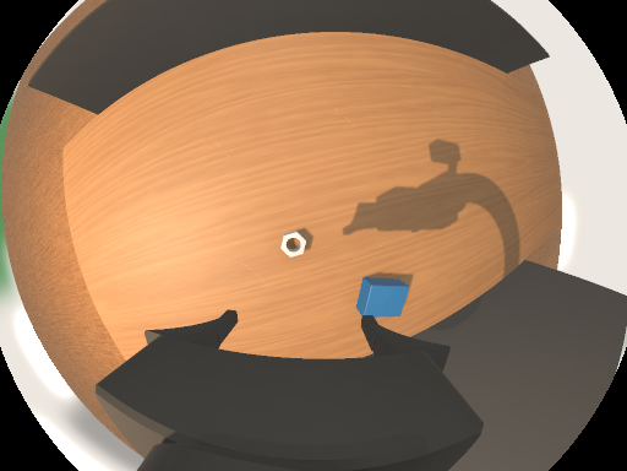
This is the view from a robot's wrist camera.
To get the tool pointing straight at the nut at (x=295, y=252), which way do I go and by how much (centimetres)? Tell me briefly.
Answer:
Adjust 1.5 centimetres left and 2.7 centimetres up.
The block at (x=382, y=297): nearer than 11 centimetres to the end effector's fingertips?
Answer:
no
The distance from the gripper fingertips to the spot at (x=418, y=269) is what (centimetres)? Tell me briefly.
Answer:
About 29.3 centimetres straight-line.
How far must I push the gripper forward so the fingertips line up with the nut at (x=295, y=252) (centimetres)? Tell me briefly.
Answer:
About 15.6 centimetres.
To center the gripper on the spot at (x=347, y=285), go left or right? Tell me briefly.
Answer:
Pretty sure it's right.
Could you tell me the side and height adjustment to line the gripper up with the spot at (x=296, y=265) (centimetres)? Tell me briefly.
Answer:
Move 1.6 centimetres left and 0.3 centimetres up to align with the spot at (x=296, y=265).
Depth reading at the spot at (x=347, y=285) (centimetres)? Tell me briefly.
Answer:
Maybe 32.6 centimetres.
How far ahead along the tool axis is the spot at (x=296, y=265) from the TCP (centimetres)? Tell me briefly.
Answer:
Looks like 17.6 centimetres.
